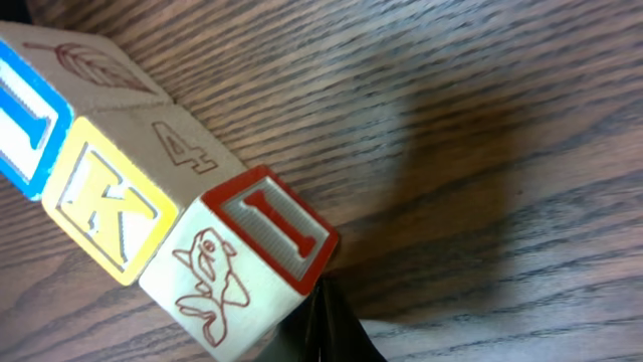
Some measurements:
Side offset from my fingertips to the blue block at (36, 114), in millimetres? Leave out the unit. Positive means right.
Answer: -64
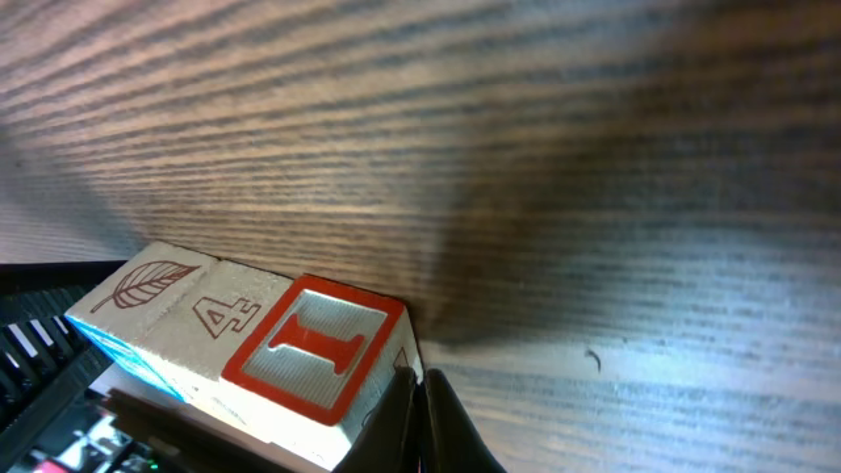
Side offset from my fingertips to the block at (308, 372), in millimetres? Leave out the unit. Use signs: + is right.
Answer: -21
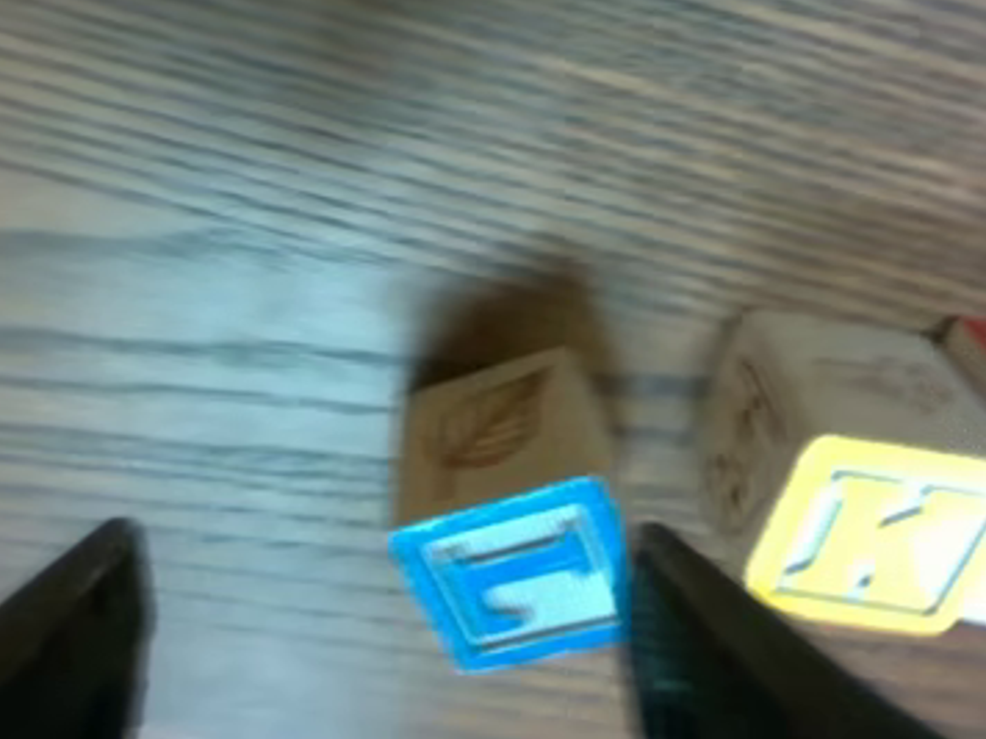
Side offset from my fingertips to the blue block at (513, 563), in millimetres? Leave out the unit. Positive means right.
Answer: +18
